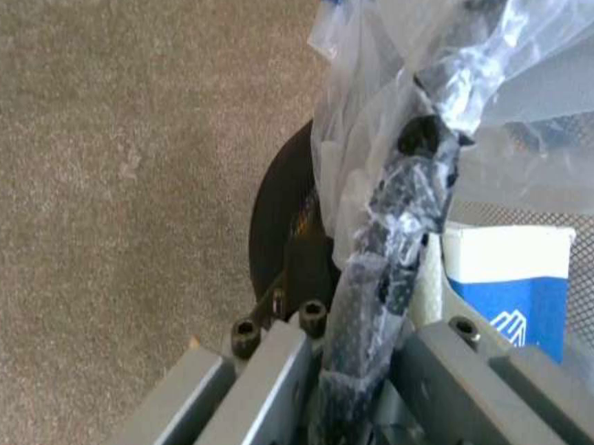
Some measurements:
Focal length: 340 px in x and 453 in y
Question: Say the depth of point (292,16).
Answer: The distance between the lens and point (292,16) is 0.381 m.

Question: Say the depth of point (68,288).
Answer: The distance between the lens and point (68,288) is 0.257 m.

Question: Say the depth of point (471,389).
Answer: The distance between the lens and point (471,389) is 0.075 m.

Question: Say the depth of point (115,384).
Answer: The distance between the lens and point (115,384) is 0.266 m.

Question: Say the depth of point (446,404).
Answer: The distance between the lens and point (446,404) is 0.082 m.

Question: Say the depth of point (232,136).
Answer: The distance between the lens and point (232,136) is 0.333 m.

